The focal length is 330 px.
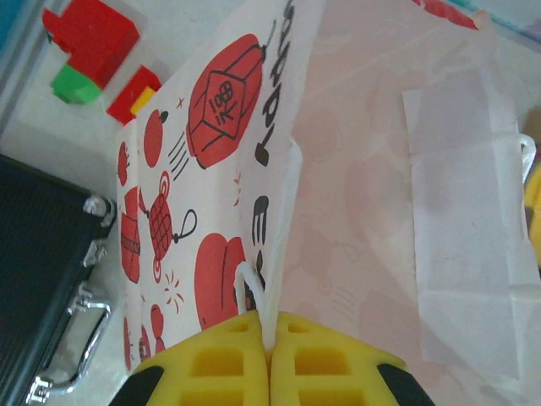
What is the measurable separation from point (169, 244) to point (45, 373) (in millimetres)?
318

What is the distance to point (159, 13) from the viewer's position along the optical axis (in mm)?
385

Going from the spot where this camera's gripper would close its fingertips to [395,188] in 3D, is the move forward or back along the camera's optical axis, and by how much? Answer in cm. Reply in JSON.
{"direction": "forward", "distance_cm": 7.6}

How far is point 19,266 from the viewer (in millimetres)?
295

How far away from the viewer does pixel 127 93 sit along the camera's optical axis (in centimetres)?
34.6

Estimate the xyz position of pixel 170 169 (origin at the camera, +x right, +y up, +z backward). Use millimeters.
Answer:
(-40, 14, -139)

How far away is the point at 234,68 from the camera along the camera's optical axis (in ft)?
0.337

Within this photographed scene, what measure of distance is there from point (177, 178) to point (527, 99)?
0.510m

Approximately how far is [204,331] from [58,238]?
283 millimetres

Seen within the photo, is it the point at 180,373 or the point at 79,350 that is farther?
the point at 79,350

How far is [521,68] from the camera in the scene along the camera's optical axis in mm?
440

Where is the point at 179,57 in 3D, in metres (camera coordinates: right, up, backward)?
(-0.101, 0.171, -0.386)

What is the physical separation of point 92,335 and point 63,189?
0.165 m

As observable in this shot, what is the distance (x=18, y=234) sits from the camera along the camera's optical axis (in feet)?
0.971

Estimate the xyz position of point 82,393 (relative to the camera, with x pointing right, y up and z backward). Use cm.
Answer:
(-20.0, -20.6, -35.7)

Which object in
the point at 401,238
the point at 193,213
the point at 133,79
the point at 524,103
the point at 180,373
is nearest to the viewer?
the point at 180,373

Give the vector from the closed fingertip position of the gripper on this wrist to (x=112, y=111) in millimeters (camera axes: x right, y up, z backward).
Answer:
(-160, 132, -252)

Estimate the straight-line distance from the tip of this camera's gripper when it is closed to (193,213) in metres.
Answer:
0.048

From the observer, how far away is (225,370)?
0.071 metres

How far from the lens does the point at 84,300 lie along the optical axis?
335 millimetres

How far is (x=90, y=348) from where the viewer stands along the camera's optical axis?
358mm

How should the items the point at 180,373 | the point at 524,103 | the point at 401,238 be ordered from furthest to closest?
the point at 524,103 → the point at 401,238 → the point at 180,373

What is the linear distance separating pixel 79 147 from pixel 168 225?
0.969 feet

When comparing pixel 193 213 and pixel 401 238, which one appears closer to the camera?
pixel 193 213

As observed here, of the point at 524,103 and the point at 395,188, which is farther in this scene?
the point at 524,103

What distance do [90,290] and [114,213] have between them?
0.087m

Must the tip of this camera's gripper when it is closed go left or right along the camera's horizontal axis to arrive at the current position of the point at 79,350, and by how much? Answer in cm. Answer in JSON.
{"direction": "left", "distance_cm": 20.3}
